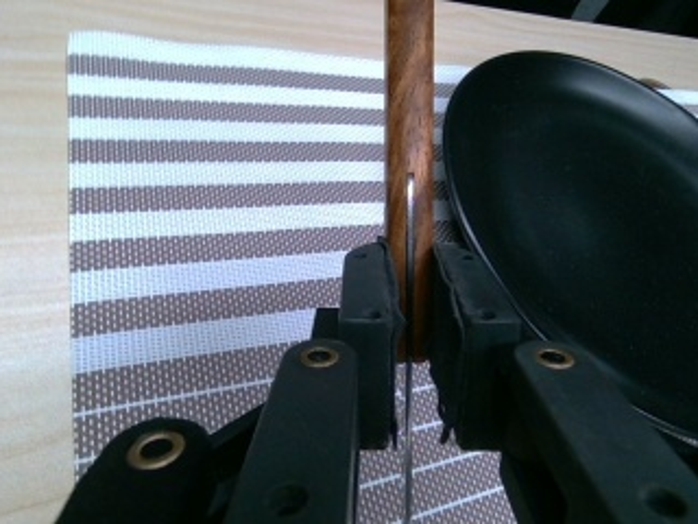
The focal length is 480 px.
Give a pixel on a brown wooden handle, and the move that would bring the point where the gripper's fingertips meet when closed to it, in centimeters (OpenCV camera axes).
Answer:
[411,164], offset (-0.1, -2.9, -1.0)

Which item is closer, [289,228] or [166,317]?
[166,317]

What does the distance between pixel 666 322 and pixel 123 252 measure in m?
0.23

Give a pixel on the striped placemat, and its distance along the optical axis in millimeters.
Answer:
[203,219], 178 millimeters

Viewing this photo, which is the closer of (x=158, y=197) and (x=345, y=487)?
(x=345, y=487)

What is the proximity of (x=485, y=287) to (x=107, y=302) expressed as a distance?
0.401 ft

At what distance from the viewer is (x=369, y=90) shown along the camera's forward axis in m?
0.24

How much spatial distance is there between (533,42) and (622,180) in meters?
0.13

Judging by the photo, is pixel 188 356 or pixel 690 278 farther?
pixel 690 278

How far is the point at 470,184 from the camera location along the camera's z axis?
0.662 ft

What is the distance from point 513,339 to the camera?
0.253 ft

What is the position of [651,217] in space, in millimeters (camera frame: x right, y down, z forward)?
(160, -24, 242)

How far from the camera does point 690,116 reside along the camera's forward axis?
26.7 cm

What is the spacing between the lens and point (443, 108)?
9.88 inches

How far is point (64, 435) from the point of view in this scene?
13.3cm

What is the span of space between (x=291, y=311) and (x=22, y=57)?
0.488 feet

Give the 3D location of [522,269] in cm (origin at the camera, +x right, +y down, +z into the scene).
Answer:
(7.3, 0.3, 19.7)

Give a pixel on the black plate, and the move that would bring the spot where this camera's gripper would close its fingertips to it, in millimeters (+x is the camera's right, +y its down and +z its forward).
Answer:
[631,219], offset (131, -30, 125)

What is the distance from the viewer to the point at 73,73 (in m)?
0.20

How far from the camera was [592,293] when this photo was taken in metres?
0.21
